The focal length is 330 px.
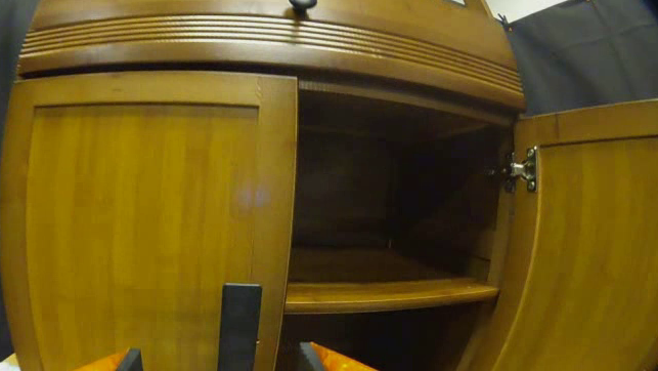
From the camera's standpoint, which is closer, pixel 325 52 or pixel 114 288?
pixel 114 288

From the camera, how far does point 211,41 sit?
267 mm

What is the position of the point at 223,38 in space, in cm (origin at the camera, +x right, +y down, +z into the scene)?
(-9.0, -16.3, 27.1)

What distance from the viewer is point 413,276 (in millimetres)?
448

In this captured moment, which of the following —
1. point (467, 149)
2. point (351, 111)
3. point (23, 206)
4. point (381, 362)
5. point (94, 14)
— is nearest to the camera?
point (23, 206)

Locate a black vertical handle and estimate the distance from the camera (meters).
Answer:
[237,344], 0.254 meters

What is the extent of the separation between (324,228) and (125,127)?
0.493 metres

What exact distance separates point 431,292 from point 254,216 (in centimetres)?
24.6

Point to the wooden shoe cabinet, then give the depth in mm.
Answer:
[273, 25], 287 mm

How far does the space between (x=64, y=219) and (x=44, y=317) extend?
0.415 feet

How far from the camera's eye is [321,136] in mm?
673

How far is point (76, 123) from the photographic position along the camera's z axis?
223 mm

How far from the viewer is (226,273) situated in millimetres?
271

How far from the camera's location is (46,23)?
0.212 metres

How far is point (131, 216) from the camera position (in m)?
0.242

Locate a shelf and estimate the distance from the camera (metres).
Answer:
[386,293], 0.359 metres

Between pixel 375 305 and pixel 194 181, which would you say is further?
pixel 375 305

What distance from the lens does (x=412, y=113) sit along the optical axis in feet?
1.309

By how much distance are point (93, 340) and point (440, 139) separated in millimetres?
621

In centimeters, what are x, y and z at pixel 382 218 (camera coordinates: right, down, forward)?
(12.2, 8.2, 72.1)
